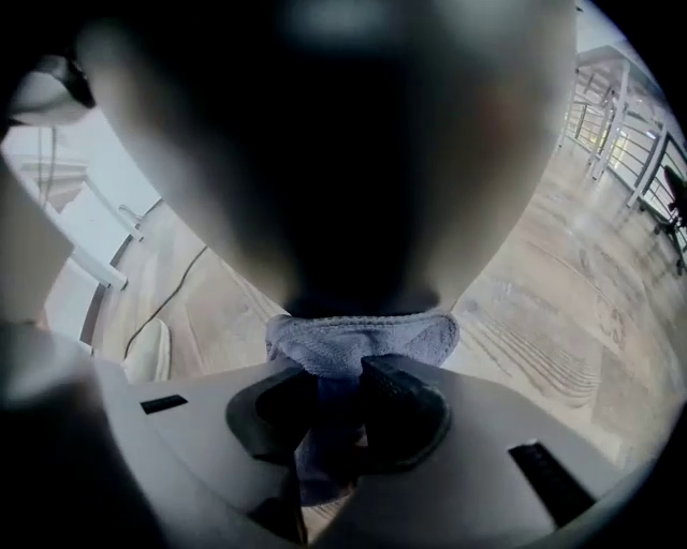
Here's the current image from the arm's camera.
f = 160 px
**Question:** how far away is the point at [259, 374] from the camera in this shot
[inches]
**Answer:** 2.5

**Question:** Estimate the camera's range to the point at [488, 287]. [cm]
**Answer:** 14.3

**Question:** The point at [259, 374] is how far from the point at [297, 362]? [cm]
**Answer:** 2.3

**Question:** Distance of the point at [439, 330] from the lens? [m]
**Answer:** 0.094

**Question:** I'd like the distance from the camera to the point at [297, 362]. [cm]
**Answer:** 8.1

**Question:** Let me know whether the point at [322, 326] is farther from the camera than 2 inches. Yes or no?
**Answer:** Yes.

